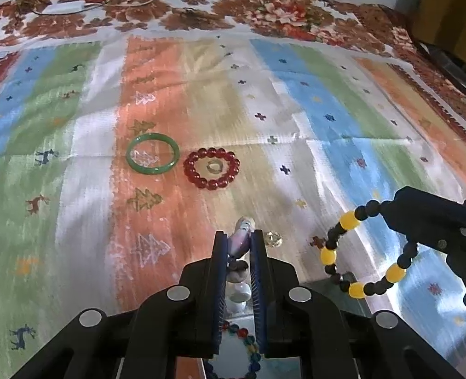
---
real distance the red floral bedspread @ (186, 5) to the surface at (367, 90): 23.4 in
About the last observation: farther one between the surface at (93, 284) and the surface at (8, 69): the surface at (8, 69)
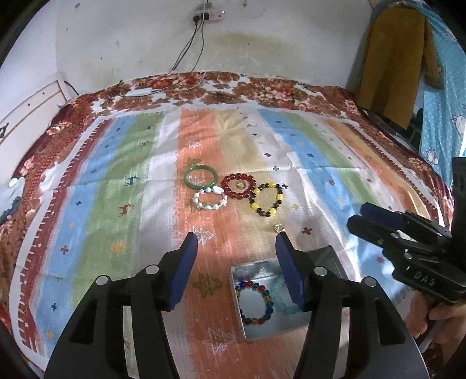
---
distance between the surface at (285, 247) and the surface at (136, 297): 3.3 in
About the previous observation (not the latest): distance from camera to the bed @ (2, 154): 12.4 in
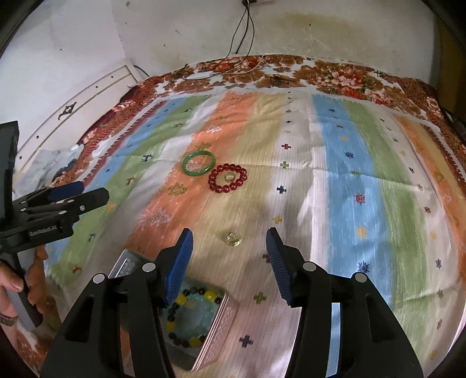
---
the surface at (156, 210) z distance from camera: 11.9 in
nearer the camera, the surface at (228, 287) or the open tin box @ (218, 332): the open tin box @ (218, 332)
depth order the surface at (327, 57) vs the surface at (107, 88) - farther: the surface at (107, 88)
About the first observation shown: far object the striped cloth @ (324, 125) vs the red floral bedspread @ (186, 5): the red floral bedspread
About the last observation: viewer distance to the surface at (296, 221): 9.7 in
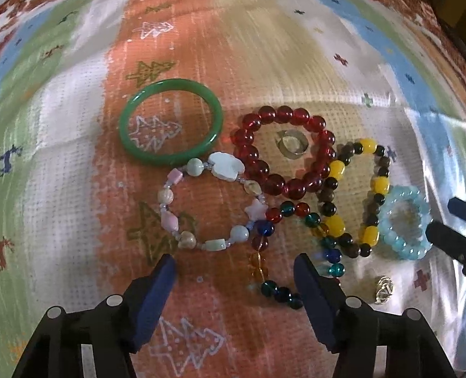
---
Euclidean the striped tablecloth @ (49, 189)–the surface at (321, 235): 7.4 in
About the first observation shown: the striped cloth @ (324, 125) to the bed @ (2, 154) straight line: 21.0 in
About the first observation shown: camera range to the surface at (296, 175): 15.2 in
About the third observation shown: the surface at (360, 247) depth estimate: 7.9 in
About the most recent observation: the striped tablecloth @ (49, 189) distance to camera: 4.6 in
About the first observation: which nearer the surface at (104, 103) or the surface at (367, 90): the surface at (104, 103)
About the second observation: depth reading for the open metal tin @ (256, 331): 7.2 in
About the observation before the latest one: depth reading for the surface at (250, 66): 29.5 in
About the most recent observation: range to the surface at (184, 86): 6.2 in
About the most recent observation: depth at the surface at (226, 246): 4.8 in
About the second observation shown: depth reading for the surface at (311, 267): 3.1 in
